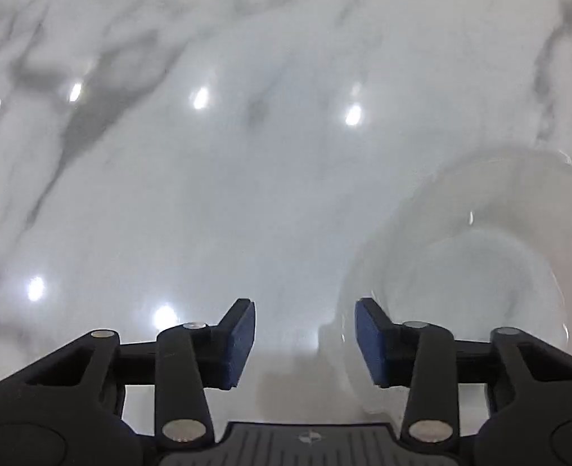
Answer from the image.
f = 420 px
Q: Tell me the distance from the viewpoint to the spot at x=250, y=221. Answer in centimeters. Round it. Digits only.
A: 26
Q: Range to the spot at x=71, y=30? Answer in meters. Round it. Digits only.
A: 0.31
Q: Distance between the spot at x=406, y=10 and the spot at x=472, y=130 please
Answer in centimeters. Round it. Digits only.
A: 12
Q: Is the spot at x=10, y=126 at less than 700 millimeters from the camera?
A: Yes.
